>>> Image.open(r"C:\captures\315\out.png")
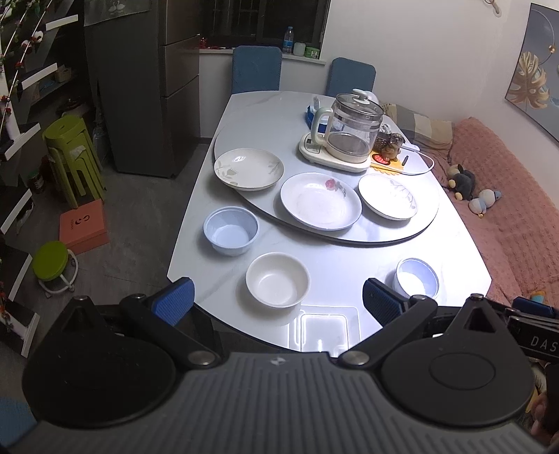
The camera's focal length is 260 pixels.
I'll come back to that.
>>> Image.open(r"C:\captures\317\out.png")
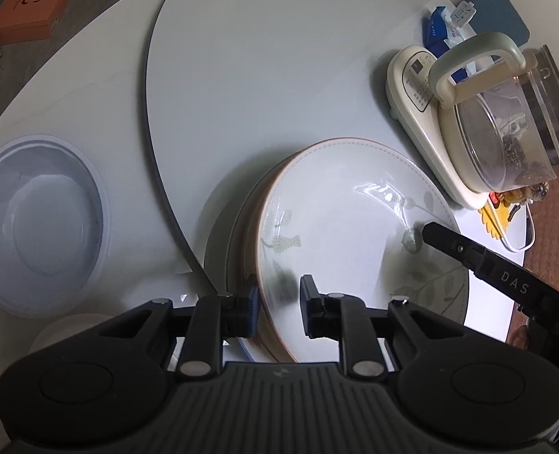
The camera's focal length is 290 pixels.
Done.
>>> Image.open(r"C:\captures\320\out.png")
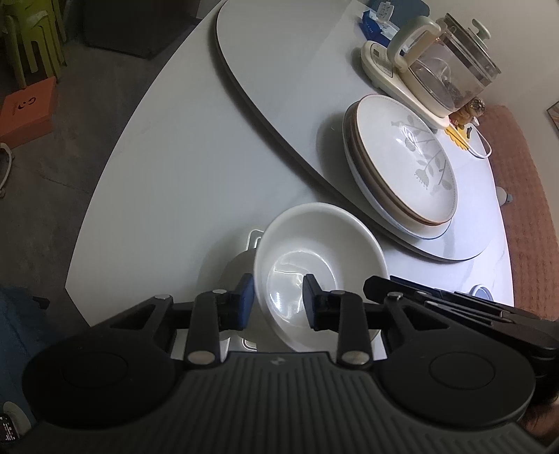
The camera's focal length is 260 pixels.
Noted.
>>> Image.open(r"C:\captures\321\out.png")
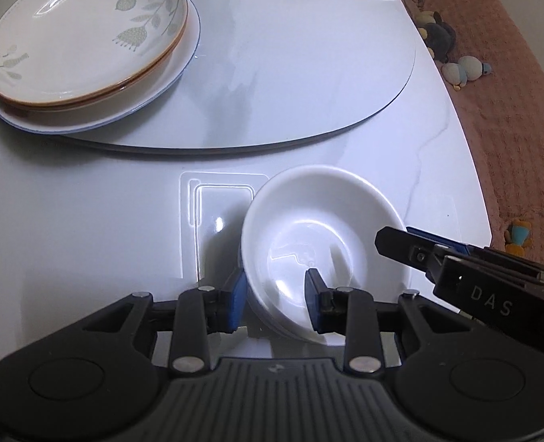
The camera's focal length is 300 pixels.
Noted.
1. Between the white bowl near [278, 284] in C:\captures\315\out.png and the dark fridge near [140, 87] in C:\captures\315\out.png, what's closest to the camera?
the white bowl
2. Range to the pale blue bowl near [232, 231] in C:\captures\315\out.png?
0.612 m
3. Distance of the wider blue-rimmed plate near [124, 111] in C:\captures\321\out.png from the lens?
0.183 m
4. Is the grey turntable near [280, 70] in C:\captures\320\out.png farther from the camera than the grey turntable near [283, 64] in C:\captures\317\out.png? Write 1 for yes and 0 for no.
1
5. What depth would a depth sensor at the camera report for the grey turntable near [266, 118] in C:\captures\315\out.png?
1.029 m
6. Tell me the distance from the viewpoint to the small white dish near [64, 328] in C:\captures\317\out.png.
0.140 m
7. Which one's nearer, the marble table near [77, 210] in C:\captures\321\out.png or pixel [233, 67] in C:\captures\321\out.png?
the marble table near [77, 210] in C:\captures\321\out.png
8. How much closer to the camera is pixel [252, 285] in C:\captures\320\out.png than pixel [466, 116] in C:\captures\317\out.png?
0.125 m
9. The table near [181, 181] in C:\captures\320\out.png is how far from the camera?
0.247 m
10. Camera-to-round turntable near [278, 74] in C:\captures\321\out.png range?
0.282 m
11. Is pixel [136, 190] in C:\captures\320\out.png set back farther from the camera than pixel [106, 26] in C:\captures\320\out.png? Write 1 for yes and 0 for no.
0
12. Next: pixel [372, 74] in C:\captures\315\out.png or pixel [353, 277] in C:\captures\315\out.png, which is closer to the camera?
pixel [353, 277] in C:\captures\315\out.png
